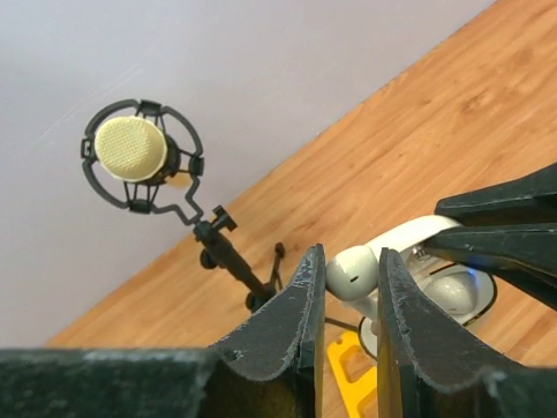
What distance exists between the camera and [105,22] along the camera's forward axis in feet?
1.85

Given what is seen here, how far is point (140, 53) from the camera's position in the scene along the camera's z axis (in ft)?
1.95

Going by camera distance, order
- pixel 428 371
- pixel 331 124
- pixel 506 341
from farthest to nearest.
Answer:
pixel 331 124 > pixel 506 341 > pixel 428 371

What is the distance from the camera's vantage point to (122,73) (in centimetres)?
59.9

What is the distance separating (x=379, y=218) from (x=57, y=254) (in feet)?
1.35

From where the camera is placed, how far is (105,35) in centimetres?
57.0

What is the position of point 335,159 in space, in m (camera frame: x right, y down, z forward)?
(0.083, -0.071, 0.720)

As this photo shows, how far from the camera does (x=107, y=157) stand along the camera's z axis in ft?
1.25

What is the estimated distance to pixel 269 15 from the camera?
63.6 centimetres

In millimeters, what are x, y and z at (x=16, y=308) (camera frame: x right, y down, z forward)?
(-329, 127, 697)

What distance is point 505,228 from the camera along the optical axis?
142 mm

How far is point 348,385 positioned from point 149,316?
1.014 feet

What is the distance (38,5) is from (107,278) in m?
0.36

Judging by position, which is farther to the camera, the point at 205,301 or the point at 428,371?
the point at 205,301

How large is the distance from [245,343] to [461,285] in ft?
0.35

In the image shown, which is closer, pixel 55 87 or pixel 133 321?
pixel 55 87

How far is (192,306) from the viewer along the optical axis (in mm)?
668

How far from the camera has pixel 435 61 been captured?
759mm

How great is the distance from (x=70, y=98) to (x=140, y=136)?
253 mm

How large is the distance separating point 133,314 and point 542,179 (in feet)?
2.11

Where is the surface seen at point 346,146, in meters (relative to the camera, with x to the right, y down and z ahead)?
(0.102, -0.093, 0.728)

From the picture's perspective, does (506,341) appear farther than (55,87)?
No

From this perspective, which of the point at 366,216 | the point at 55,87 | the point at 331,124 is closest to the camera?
the point at 55,87
